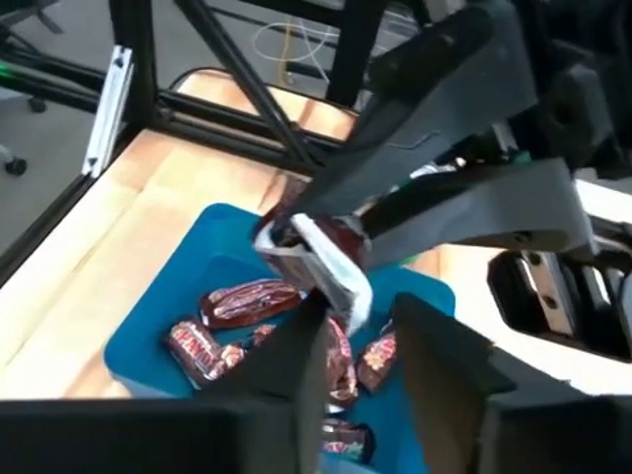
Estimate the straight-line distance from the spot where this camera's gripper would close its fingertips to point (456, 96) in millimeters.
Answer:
61

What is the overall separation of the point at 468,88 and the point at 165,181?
46.9cm

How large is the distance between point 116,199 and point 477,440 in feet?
1.645

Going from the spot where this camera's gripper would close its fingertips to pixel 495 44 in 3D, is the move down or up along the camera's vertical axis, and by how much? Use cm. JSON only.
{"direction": "up", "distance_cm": 6.8}

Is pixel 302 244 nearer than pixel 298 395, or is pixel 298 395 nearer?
pixel 298 395

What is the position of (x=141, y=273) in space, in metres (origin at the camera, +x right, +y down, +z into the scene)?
(-0.175, 0.036, 0.432)

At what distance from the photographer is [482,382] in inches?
2.42

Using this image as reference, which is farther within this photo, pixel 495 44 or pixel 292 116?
pixel 292 116

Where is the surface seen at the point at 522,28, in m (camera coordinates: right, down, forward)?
(0.054, -0.054, 0.109)

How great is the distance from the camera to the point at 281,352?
0.073m

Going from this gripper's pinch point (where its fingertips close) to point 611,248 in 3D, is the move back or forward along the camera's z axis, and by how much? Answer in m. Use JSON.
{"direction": "forward", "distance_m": 0.040}

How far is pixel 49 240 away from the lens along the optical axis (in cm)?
43.7

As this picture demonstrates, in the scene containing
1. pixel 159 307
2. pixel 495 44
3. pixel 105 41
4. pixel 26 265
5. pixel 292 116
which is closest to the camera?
pixel 495 44

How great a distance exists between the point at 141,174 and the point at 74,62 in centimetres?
23.8

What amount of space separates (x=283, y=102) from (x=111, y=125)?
27.4cm

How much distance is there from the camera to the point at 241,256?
0.453 metres

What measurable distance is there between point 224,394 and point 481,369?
0.127 feet

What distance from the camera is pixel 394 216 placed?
0.379ft

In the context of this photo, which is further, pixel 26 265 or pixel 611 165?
pixel 26 265

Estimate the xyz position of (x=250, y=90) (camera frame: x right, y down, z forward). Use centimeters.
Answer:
(-7.8, -17.5, 51.2)

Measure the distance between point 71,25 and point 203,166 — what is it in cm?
250.4

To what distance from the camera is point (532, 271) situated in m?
0.162

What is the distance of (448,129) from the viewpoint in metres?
0.114

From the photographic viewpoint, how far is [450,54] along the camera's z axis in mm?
117

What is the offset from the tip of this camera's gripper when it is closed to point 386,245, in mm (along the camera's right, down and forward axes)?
(5, -16, 4)

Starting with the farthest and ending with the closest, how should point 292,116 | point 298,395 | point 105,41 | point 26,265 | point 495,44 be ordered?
point 105,41 > point 292,116 > point 26,265 > point 495,44 > point 298,395

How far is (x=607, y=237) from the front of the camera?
1.960 feet
